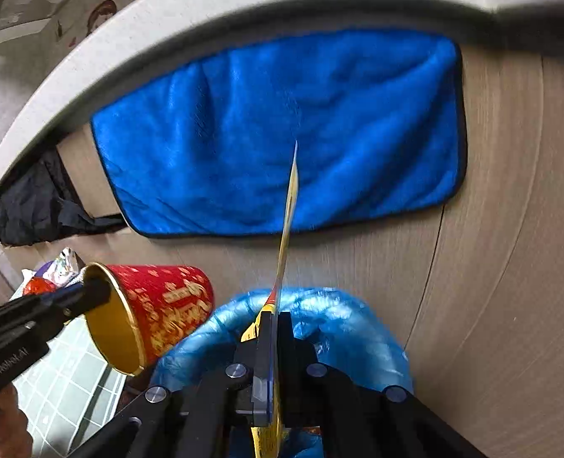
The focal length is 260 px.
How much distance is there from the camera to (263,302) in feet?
0.934

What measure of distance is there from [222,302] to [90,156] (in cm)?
26.5

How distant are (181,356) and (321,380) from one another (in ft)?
0.729

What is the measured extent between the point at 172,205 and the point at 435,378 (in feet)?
1.369

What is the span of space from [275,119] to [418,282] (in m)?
0.226

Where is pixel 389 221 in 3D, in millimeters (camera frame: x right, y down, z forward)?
(99, -8, 224)

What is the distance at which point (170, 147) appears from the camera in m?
0.202

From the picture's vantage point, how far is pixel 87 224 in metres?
0.290

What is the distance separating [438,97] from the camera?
0.143 meters

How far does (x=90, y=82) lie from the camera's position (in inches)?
6.48

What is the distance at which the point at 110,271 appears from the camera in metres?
0.119

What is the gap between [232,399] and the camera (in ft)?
0.208

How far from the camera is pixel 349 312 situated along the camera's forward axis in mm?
242

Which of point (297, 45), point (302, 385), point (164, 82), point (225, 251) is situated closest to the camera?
point (302, 385)

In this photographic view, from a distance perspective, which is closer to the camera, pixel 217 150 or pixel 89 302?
pixel 89 302

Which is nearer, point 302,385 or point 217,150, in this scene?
point 302,385

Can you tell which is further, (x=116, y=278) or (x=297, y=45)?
(x=297, y=45)

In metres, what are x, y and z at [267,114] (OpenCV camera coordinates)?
(-0.010, -0.087, 0.180)

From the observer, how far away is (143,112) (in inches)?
7.55

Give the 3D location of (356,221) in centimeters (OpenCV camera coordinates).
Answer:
(6.6, -0.7, 22.1)

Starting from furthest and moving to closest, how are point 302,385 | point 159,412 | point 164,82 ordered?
point 164,82 > point 302,385 > point 159,412

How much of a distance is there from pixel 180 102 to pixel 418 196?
21.3cm

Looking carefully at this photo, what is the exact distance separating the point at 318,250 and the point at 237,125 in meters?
0.144
